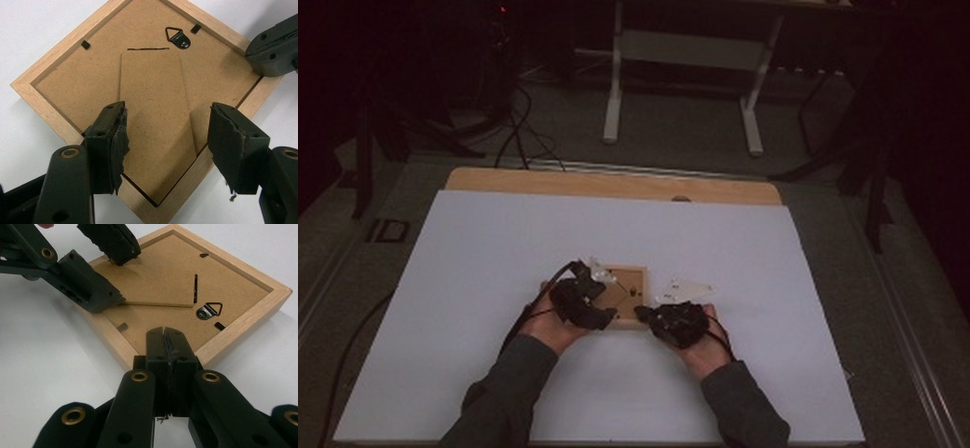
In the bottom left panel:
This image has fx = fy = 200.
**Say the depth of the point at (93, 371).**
141 millimetres

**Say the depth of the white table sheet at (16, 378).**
139 millimetres

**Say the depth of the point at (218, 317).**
131 millimetres

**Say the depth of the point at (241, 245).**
219 millimetres

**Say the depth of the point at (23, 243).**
81 millimetres

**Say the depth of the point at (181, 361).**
65 millimetres

